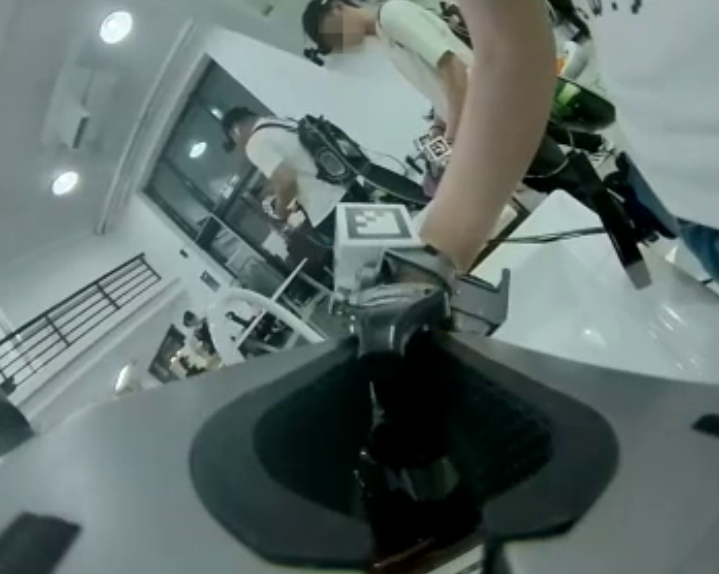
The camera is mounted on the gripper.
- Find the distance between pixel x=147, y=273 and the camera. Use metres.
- 6.09 meters
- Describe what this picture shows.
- A tilted wide-angle view from a gripper shows its dark jaws in front, an arm reaching in, and people in pale shirts wearing gear on their backs in a bright white room.
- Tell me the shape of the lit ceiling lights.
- The lit ceiling lights are round.
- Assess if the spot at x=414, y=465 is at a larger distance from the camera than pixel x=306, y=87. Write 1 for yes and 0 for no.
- 0
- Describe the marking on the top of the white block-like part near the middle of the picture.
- It has a black-and-white square marker pattern, like a fiducial tag.
